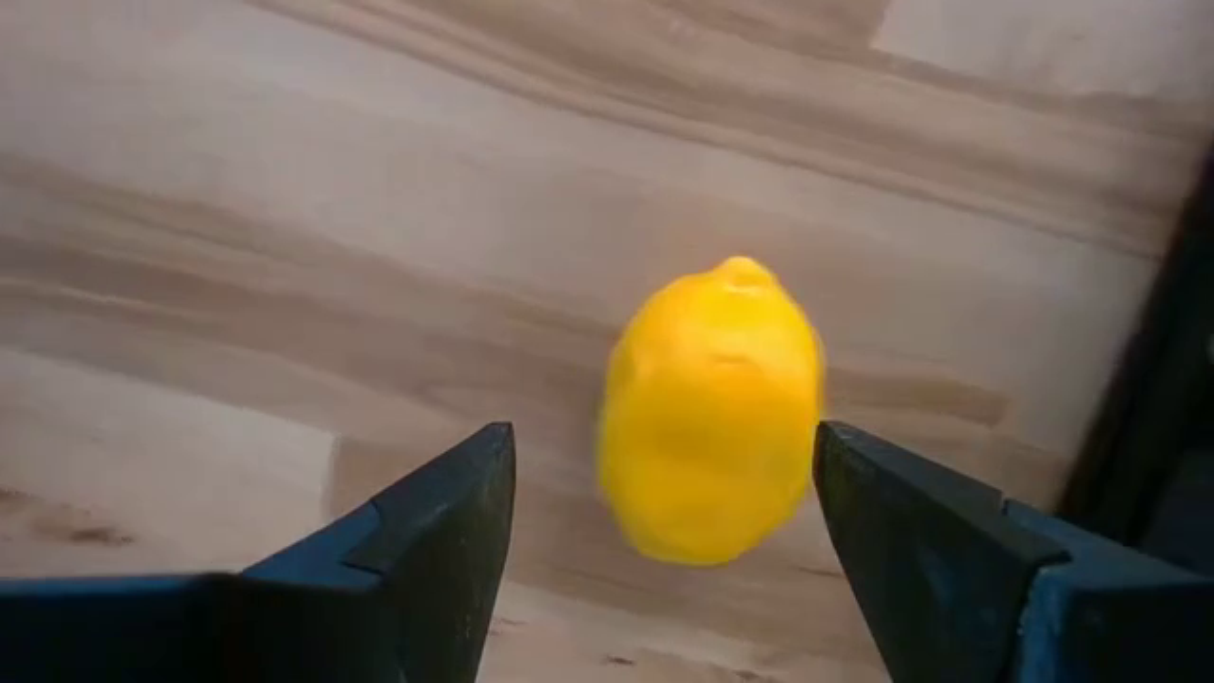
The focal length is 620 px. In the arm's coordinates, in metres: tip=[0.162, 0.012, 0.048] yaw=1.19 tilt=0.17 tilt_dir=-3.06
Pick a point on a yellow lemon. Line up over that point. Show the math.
Yellow lemon: at (710, 416)
Where the gripper would land: (676, 423)
Offset right in the picture ≈ 0.006 m
Offset up in the picture ≈ 0.001 m
Picture right, in the arm's axes = (cos(yaw), sin(yaw)) = (cos(1.19), sin(1.19)) = (0.372, 0.928)
Picture up, in the arm's axes = (-sin(yaw), cos(yaw)) = (-0.928, 0.372)
Move = offset right · picture right + offset up · picture up = 0.006 · (0.372, 0.928) + 0.001 · (-0.928, 0.372) = (0.001, 0.006) m
Target = tip + move = (0.162, 0.012) + (0.001, 0.006) = (0.163, 0.018) m
Distance to move = √(0.001² + 0.006²) = 0.006 m
Lined up before moving (within 0.02 m)? 0.006 < 0.02, so yes
